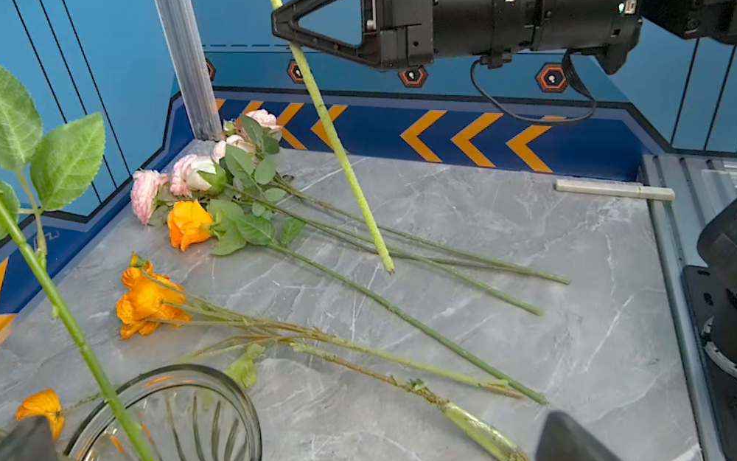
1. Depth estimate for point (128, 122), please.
It's about 762 millimetres away.
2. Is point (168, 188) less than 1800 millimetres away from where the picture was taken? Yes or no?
yes
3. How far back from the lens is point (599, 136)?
Point (599, 136) sits about 751 millimetres away.
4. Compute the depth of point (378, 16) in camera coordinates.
Somewhere near 278 millimetres.
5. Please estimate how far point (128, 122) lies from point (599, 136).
About 725 millimetres.
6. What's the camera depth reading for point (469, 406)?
Approximately 489 millimetres.
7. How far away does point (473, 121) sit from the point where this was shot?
Somewhere near 789 millimetres.
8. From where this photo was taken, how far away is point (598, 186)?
Around 695 millimetres.
